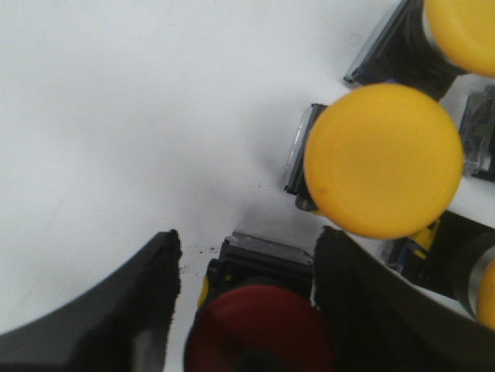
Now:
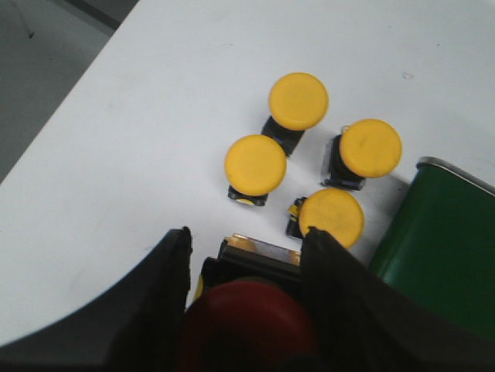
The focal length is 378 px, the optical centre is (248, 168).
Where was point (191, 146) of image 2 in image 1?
[216, 85]
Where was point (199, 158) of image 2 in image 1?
[231, 108]
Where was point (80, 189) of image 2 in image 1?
[13, 155]
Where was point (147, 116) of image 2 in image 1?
[133, 20]
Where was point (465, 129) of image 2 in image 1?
out of view
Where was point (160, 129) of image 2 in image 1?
[158, 47]
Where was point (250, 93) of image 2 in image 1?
out of view
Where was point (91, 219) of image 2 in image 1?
[36, 211]
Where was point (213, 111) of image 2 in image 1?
[259, 15]
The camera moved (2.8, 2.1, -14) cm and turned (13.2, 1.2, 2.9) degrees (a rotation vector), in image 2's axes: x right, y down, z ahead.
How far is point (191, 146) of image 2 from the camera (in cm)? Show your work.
Match in image 1: (216, 85)
Lens distortion: small
Corrected for the turn = (216, 85) rotated by (-13.2, -1.2, -2.9) degrees = (207, 175)
Disparity in y = 175 - 146 = 29 px
Pixels from centre = 175 - 168 = 7 px
Depth = (focal length × move down - pixels from centre × move ahead) / disparity = (378 × 2.1 - 7 × (-14)) / 29 = (793.8 - (-98)) / 29 = 891.8 / 29 = 30.8 cm
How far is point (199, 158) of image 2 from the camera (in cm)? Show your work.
Match in image 1: (231, 108)
Lens distortion: small
Corrected for the turn = (231, 108) rotated by (-13.2, -1.2, -2.9) degrees = (222, 197)
Disparity in y = 197 - 158 = 39 px
Pixels from centre = 197 - 168 = 29 px
Depth = (focal length × move down - pixels from centre × move ahead) / disparity = (378 × 2.1 - 29 × (-14)) / 39 = (793.8 - (-406)) / 39 = 1199.8 / 39 = 30.8 cm
